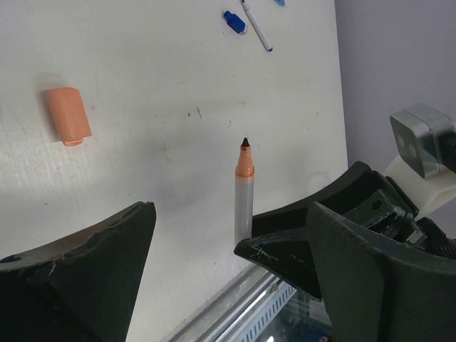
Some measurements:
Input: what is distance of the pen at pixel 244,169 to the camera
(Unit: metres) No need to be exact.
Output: The camera is 0.20 m from the pen at pixel 244,169.
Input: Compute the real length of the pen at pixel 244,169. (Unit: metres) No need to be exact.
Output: close to 0.08 m
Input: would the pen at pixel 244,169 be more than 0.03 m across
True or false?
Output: false
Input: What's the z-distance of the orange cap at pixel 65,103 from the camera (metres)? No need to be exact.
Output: 0.21 m, roughly.
